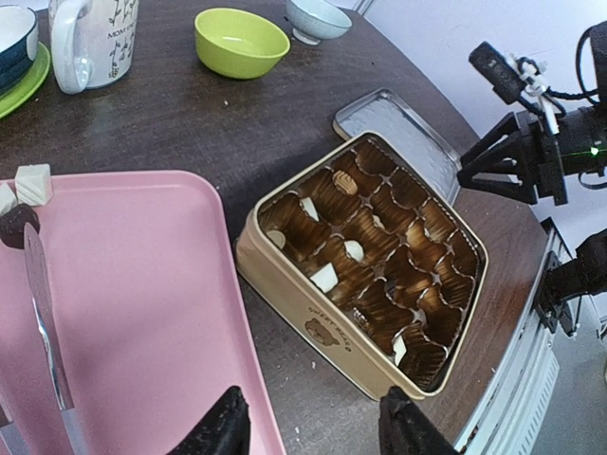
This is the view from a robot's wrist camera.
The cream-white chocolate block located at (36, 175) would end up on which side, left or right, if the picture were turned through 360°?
left
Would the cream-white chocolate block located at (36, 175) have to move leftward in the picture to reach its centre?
no
